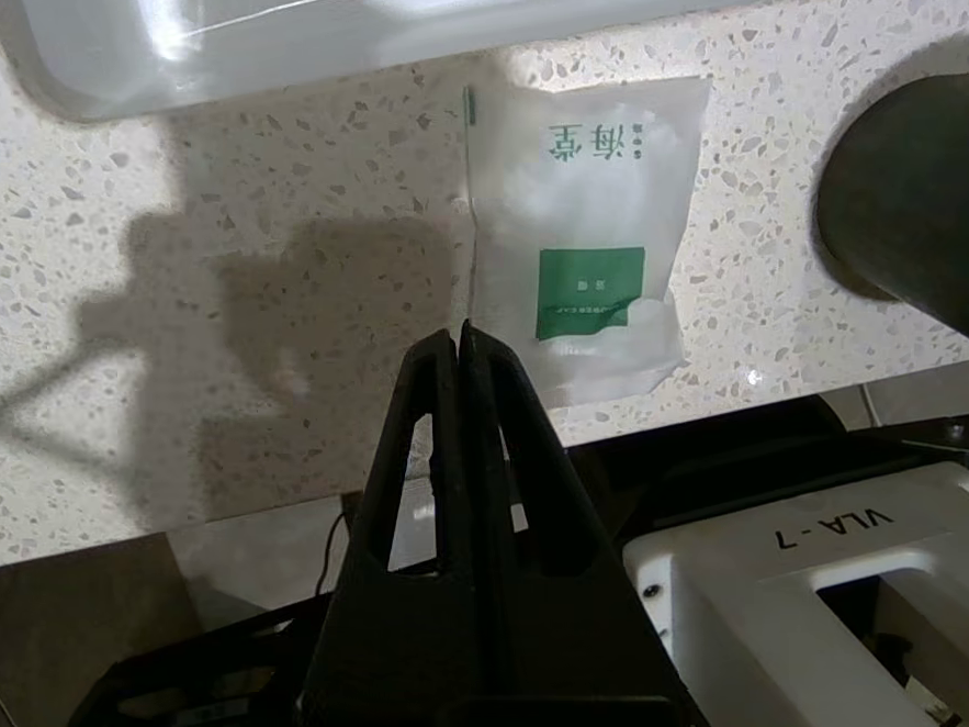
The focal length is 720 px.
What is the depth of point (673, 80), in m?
0.190
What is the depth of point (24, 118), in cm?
18.1
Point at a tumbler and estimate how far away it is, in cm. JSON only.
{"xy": [958, 208], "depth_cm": 16.4}
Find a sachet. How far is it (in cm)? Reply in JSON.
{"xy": [584, 223], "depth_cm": 19.2}
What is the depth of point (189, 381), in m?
0.217
